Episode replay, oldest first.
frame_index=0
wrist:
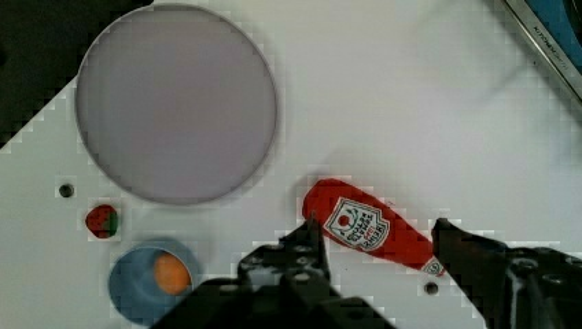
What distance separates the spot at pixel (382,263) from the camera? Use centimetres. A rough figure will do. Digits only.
52
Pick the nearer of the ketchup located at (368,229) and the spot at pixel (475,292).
spot at pixel (475,292)
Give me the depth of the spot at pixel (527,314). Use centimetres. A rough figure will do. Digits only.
12
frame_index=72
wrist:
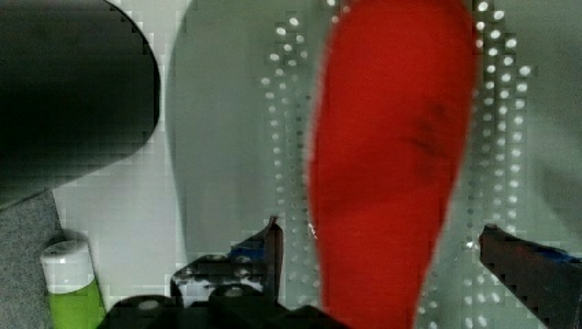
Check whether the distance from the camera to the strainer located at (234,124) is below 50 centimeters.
Yes.
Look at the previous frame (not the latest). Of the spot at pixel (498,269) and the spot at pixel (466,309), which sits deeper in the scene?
spot at pixel (466,309)
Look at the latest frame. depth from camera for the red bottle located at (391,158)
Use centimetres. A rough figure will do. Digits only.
19
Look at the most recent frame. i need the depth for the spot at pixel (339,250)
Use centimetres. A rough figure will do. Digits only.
21
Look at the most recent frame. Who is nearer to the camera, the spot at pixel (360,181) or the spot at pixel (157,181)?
spot at pixel (360,181)
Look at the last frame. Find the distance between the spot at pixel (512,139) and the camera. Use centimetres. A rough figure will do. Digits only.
21
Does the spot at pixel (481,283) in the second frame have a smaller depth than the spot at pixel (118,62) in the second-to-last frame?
Yes.
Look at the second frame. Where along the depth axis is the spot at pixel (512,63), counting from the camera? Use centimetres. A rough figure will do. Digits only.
20
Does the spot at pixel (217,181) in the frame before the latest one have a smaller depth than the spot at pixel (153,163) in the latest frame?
No.
